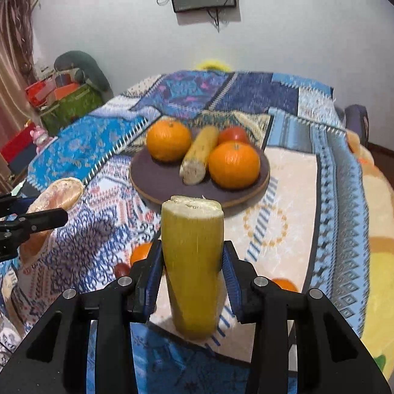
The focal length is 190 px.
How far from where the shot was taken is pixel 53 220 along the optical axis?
128mm

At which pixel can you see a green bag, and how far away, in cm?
[72,106], 109.6 cm

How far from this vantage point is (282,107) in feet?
1.193

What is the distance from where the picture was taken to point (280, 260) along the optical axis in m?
0.171

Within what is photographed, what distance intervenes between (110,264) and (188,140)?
7.70 inches

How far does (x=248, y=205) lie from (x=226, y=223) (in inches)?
1.42

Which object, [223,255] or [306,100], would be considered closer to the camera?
[223,255]

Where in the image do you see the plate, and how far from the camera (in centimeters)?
[160, 179], 25.4 centimeters

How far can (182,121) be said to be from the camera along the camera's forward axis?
38.2 cm

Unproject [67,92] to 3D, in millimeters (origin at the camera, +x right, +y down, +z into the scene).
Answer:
(-999, -833, 1033)

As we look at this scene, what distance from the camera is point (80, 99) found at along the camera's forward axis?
1.152 meters

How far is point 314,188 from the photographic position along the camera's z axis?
218mm

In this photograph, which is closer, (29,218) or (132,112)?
(29,218)

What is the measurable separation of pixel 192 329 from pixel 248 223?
12.7cm

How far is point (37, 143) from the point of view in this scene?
2.239ft

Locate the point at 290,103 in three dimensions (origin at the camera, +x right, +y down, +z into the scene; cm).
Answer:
(22.5, -22.4, 37.1)

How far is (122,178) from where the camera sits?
26.6 cm

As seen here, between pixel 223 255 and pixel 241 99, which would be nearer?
pixel 223 255

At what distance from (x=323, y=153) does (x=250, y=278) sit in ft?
0.927

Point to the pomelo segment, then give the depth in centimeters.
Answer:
(63, 190), 14.8 centimeters
